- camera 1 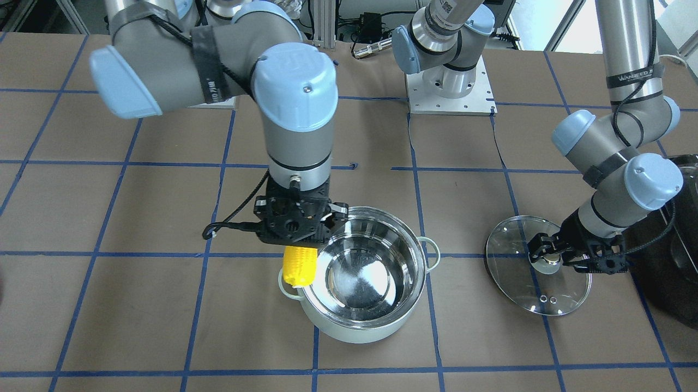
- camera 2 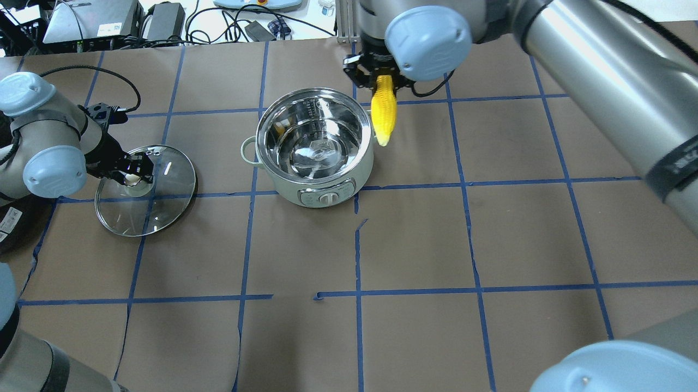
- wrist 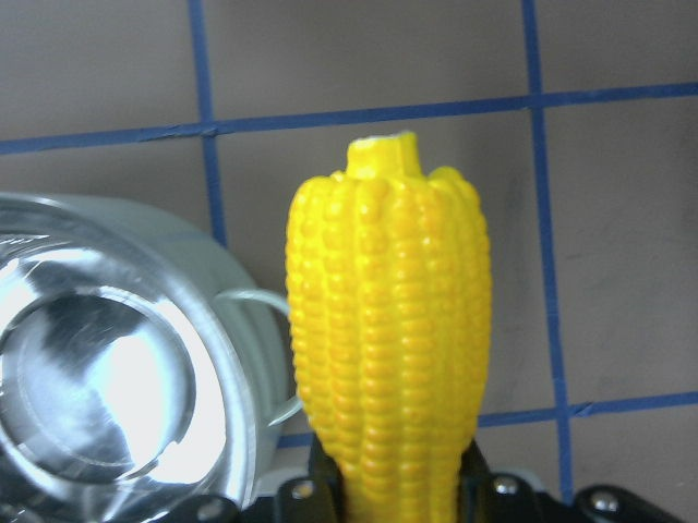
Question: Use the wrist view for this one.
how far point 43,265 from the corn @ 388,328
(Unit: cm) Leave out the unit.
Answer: 30

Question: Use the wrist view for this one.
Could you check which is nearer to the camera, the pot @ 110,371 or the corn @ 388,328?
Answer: corn

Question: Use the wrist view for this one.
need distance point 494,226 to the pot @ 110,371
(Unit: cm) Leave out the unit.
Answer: 29

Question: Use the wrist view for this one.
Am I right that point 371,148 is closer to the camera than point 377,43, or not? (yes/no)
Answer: yes

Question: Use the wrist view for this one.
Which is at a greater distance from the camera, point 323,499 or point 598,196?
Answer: point 598,196

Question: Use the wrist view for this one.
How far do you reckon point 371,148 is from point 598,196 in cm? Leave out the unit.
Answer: 33

